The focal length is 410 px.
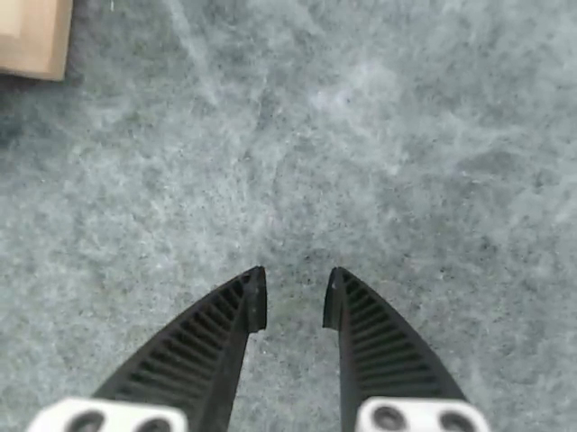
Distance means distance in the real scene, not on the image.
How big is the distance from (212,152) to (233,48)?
3.4 cm

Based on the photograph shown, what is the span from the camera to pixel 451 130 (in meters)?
0.14

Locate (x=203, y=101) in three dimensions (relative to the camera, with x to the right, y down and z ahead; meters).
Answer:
(-0.030, -0.037, 0.132)

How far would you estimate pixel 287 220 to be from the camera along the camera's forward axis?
13.7cm

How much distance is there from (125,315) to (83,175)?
1.85 inches

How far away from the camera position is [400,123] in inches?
5.46

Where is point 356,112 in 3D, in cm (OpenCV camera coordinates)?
(2.0, -3.5, 13.7)

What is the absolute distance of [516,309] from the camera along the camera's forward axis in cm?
14.7

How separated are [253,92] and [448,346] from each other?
11.1cm

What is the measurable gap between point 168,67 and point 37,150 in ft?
0.16

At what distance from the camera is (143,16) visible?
0.13m

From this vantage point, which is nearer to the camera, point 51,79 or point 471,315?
point 51,79

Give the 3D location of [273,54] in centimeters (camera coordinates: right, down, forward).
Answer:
(-0.8, -5.3, 13.3)

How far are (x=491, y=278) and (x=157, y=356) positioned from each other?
115mm

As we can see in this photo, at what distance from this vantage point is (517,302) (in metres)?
0.15

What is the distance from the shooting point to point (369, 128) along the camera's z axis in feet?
0.45

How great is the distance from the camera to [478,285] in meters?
0.14

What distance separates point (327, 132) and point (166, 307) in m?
0.08

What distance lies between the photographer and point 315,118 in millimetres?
136
